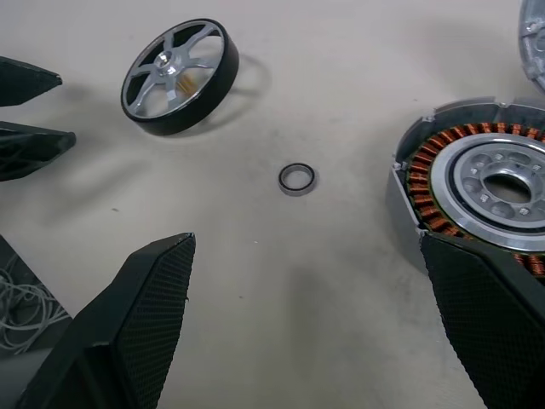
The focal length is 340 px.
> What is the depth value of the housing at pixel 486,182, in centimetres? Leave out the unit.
14.0
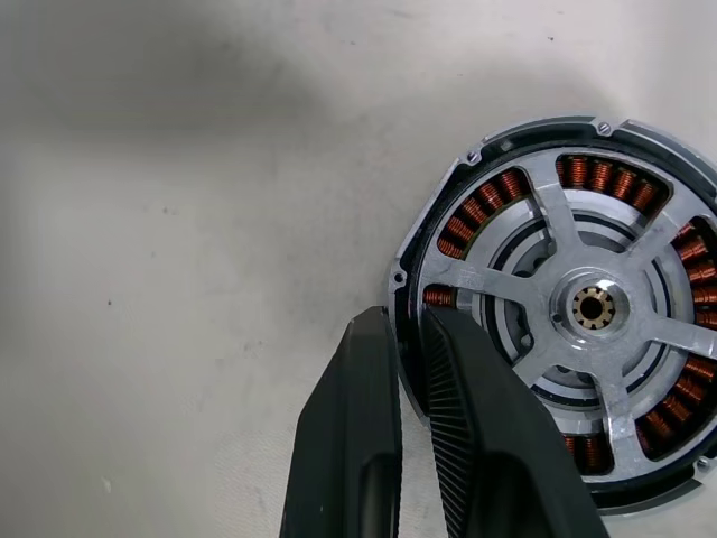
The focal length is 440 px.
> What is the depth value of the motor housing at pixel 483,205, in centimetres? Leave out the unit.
10.1
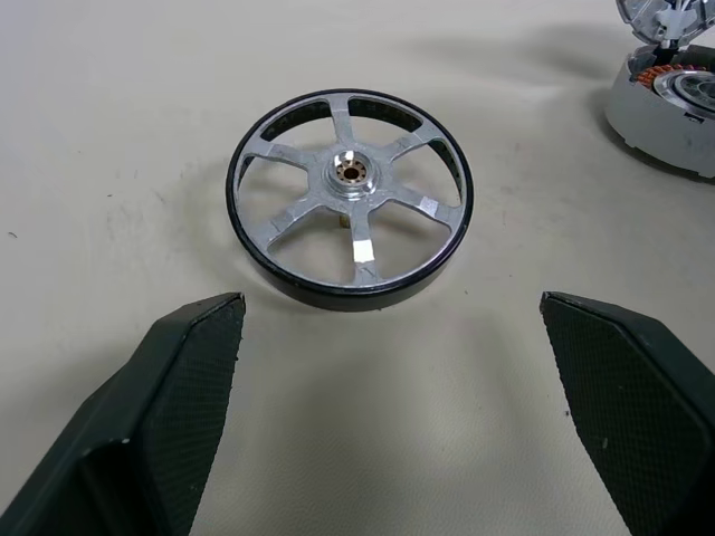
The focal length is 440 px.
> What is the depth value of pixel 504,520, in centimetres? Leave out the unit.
10.6
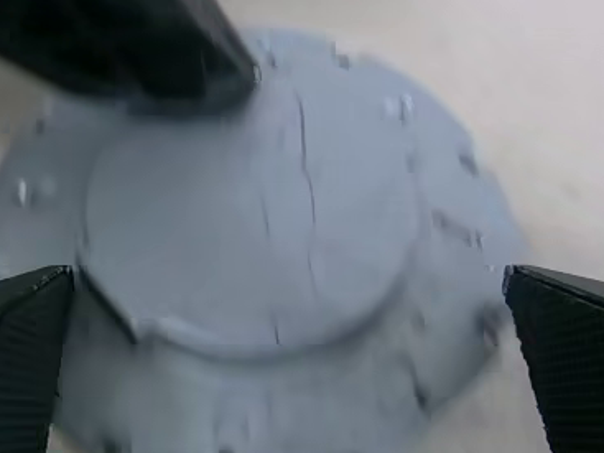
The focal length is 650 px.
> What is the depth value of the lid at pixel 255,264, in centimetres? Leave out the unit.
10.2
